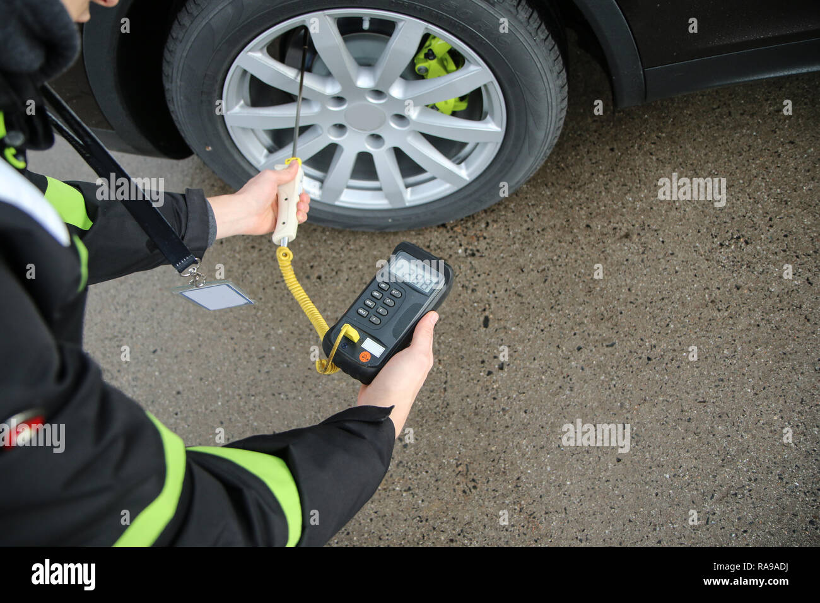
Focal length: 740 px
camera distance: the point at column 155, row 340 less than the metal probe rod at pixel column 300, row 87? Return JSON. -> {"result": false}
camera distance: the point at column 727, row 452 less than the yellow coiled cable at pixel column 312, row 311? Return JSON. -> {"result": false}
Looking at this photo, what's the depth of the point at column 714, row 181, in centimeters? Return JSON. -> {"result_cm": 99}
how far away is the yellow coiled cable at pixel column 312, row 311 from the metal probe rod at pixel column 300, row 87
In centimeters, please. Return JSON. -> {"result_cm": 25}
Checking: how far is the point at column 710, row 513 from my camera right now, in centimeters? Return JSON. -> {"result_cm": 92}
